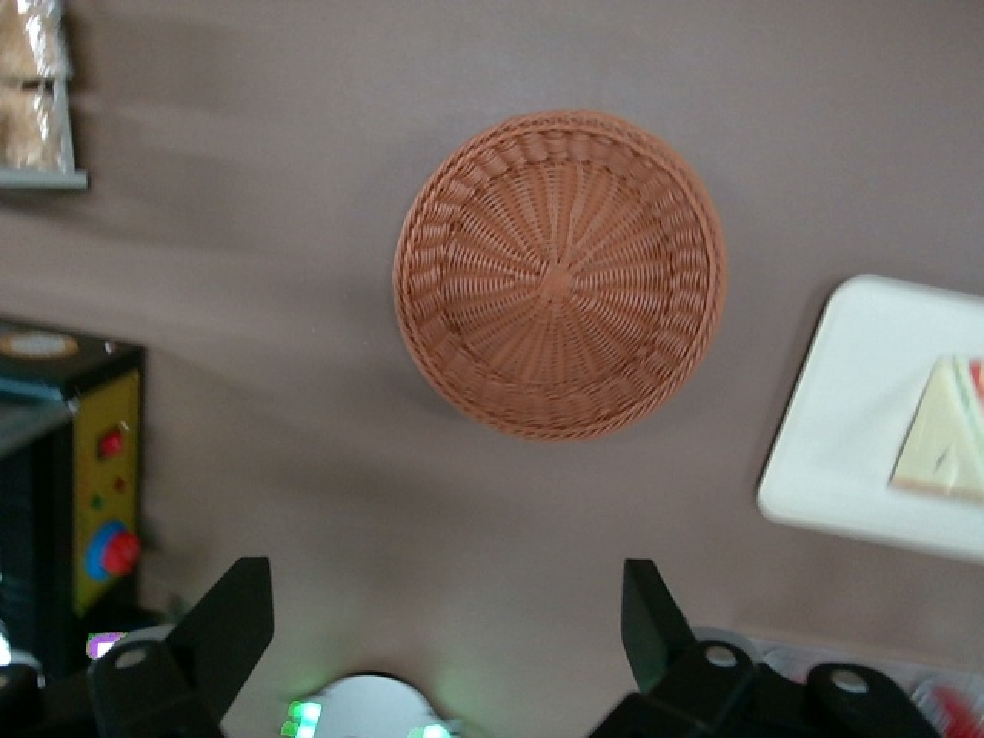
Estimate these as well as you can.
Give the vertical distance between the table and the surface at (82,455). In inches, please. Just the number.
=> 4.0
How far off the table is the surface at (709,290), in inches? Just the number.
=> 2.1
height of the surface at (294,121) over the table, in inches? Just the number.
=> 0.0
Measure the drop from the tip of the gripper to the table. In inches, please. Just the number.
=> 17.4
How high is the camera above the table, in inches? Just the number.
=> 23.0
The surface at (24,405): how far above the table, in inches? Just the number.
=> 5.4
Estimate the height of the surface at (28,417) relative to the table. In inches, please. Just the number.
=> 6.1
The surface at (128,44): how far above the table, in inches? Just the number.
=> 0.0
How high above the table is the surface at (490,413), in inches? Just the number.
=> 1.9
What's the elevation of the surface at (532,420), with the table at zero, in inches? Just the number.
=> 1.6
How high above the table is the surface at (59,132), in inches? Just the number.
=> 1.6
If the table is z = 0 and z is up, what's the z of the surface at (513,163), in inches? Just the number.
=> 0.8
